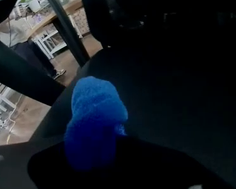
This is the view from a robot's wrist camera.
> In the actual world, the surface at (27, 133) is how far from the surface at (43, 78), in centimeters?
114.1 centimeters.
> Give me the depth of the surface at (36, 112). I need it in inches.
36.0 inches.
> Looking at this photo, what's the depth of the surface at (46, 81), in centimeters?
14.7 centimeters.
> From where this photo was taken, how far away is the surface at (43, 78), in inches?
5.5 inches.
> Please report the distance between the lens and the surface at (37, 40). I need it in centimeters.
163.9 centimeters.
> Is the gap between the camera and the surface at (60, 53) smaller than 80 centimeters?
Nope.
